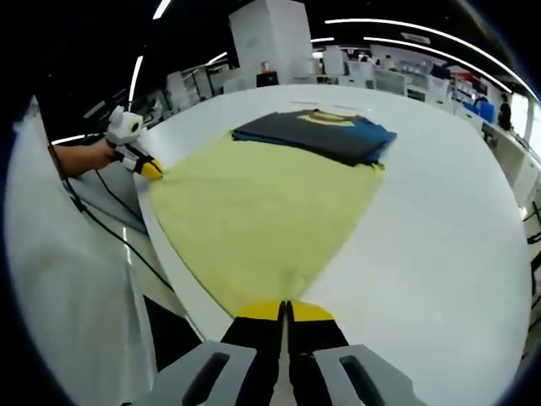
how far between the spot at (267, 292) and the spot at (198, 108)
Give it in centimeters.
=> 139.5 cm
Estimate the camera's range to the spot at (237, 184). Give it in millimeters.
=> 227 mm
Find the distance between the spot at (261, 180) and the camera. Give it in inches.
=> 8.8 in
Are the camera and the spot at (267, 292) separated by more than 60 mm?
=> yes
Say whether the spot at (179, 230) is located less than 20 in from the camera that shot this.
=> yes
